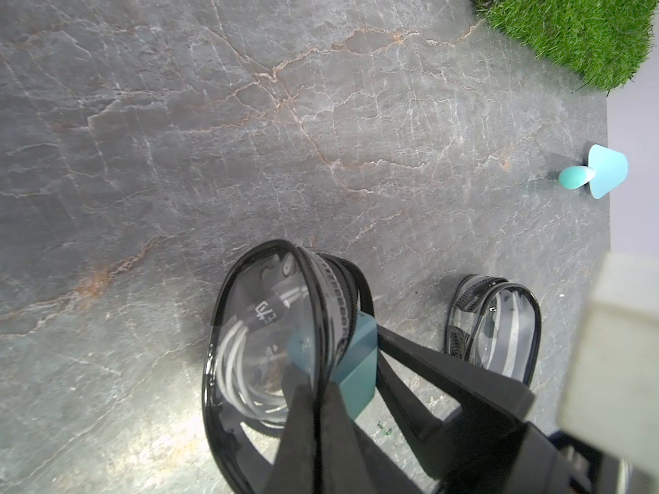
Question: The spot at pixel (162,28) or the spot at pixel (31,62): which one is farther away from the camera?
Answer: the spot at pixel (162,28)

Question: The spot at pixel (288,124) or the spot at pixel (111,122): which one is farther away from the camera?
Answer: the spot at pixel (288,124)

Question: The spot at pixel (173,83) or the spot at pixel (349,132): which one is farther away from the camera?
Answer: the spot at pixel (349,132)

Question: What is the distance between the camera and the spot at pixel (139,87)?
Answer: 138 millimeters

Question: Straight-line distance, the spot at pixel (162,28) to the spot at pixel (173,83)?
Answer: 27 millimeters

